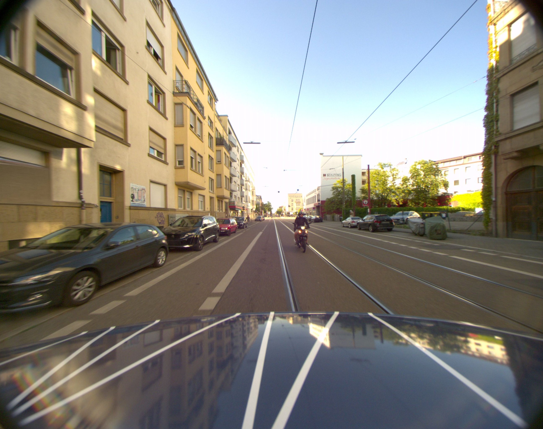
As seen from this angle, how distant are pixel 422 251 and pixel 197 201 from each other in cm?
1751

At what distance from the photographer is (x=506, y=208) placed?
34.5 ft

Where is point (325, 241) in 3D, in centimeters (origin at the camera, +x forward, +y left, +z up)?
(1183, -327, -153)

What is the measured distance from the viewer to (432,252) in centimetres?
818

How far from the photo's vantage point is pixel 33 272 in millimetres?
3117

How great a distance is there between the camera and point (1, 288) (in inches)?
109

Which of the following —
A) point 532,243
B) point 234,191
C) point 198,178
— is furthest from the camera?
point 234,191

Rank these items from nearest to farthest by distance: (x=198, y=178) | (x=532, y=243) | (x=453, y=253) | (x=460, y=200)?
(x=453, y=253), (x=532, y=243), (x=198, y=178), (x=460, y=200)

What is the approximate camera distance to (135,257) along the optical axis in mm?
4911

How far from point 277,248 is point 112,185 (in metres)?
8.63

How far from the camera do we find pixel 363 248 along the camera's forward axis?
30.7ft

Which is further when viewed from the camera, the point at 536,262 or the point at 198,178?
the point at 198,178

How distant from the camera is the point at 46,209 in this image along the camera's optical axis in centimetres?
620

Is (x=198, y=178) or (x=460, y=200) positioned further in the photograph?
(x=460, y=200)

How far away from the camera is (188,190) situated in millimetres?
16504

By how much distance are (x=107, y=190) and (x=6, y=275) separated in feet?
25.6

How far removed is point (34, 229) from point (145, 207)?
5227mm

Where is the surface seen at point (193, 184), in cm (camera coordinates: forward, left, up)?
(1520, 632, 256)

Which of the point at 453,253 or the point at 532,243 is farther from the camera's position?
the point at 532,243

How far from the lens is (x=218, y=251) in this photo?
9247 mm

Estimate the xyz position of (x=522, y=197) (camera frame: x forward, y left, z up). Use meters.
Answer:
(9.86, -12.91, 1.02)

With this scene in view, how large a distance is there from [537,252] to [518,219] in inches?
149

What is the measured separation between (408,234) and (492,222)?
4648mm
